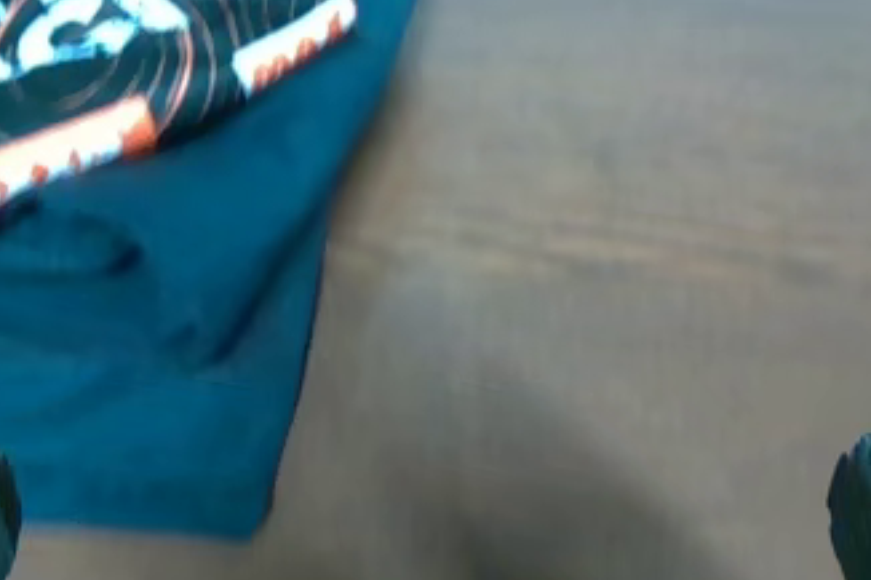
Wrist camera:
- how far forward must the claw go to be level with the plain black garment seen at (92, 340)
[1] 311 mm
[2] 153 mm
- 2
- What side-to-side motion aligns the claw with the plain black garment?
[1] 106 mm right
[2] 106 mm left
- 2
